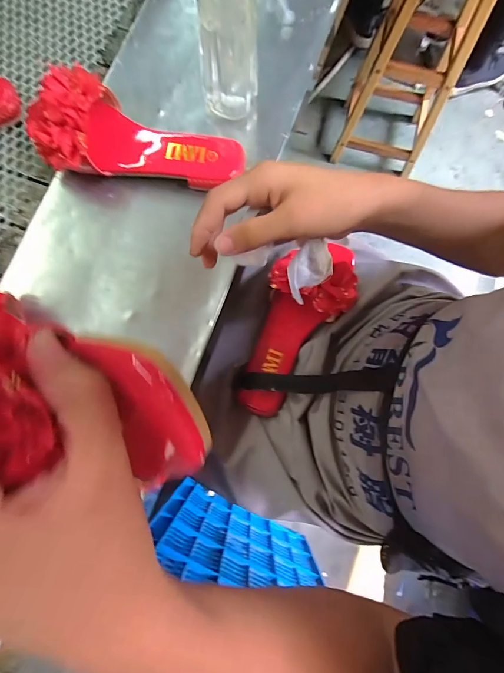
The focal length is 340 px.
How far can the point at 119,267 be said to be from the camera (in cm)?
40.1

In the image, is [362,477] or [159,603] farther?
[362,477]

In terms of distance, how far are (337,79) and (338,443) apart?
1.572m

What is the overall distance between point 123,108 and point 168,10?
0.177 meters

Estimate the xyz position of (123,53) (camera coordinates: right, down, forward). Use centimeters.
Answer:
(-16.6, -36.6, 44.3)

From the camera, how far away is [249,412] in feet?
1.569

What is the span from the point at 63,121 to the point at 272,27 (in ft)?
1.057

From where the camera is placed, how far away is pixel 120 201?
1.365 ft

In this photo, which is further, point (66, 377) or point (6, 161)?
point (6, 161)

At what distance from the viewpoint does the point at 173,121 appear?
1.448ft

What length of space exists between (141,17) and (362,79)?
1065mm

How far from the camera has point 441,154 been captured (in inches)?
49.68

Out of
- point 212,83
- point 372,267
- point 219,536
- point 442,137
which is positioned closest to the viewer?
point 212,83

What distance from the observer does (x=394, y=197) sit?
284 mm

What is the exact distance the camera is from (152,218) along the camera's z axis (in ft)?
1.367

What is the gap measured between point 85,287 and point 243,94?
305 mm

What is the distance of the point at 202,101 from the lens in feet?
1.417

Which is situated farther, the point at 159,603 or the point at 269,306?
the point at 269,306

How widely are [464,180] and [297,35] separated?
1.105 meters

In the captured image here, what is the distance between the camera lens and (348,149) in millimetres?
1207

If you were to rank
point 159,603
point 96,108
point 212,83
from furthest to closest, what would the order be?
point 212,83 > point 96,108 > point 159,603

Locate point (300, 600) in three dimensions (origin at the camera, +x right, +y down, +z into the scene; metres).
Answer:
(0.033, 0.180, 0.234)

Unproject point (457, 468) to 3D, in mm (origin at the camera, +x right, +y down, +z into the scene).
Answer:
(129, 83, 215)
